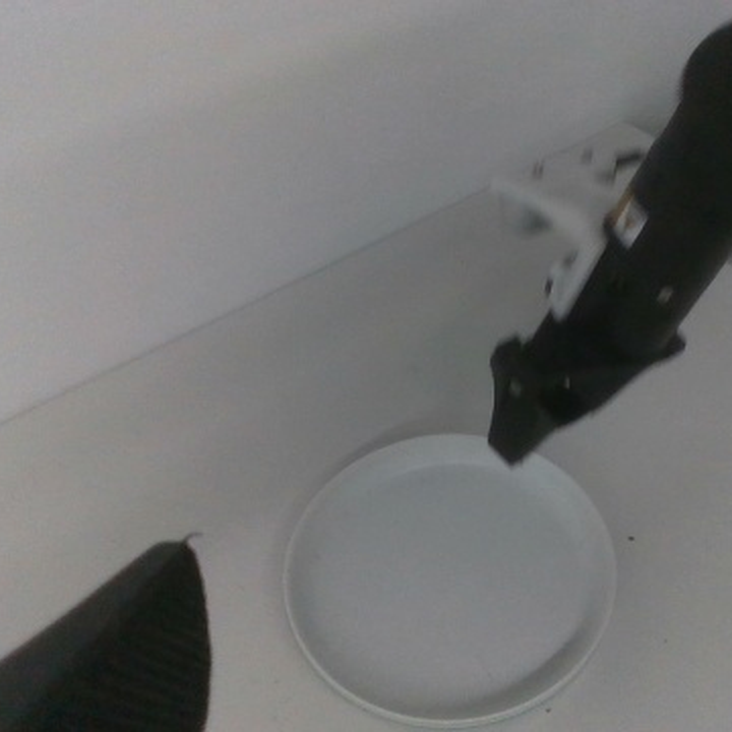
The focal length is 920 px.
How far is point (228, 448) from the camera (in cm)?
62.3
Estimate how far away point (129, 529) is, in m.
0.578
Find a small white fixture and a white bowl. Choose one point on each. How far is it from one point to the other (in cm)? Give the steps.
Small white fixture: at (568, 204), depth ≈ 43.4 cm
White bowl: at (446, 580), depth ≈ 54.3 cm
Offset across the image ≈ 21.1 cm
Depth offset = 54.3 - 43.4 = 10.9 cm
Total distance = √(offset across the image² + depth offset²) = √(21.1² + 10.9²) = 23.7 cm
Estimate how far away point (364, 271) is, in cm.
75.1
